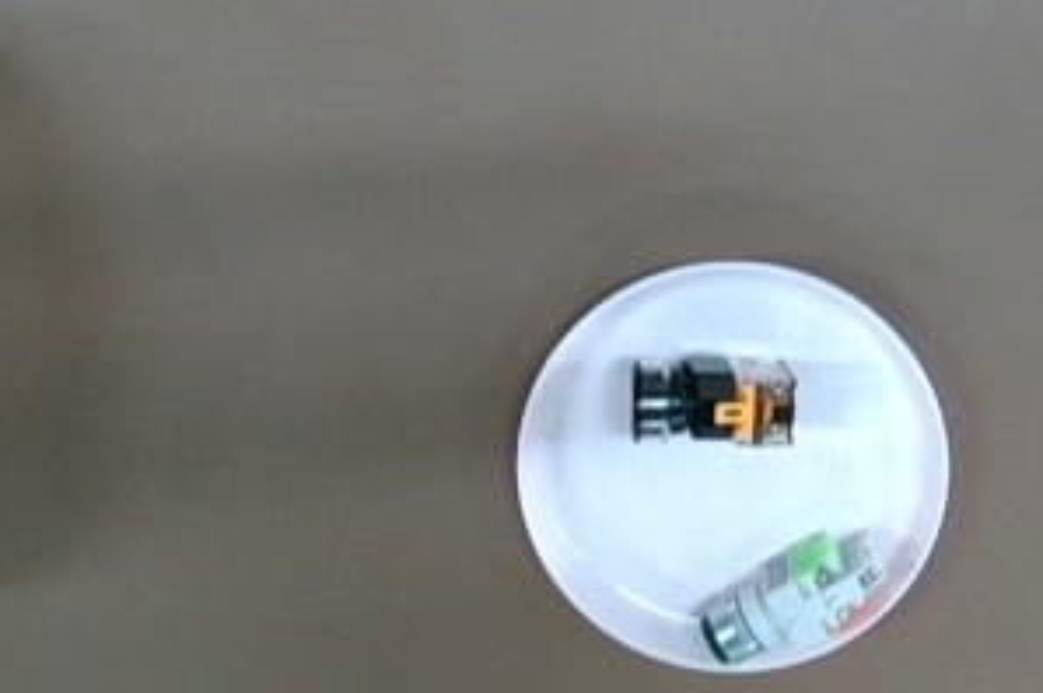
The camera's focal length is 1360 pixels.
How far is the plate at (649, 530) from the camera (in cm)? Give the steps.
Actual size ≈ 18.5 cm
Opposite edges: (519, 467), (946, 467)
Size in pixels = 946 - 519 = 427 px
Depth = focal length × actual size / size in pixels = 1360 × 18.5 / 427 = 58.9 cm
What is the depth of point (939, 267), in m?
0.578
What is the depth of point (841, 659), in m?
0.615
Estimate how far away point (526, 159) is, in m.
0.573
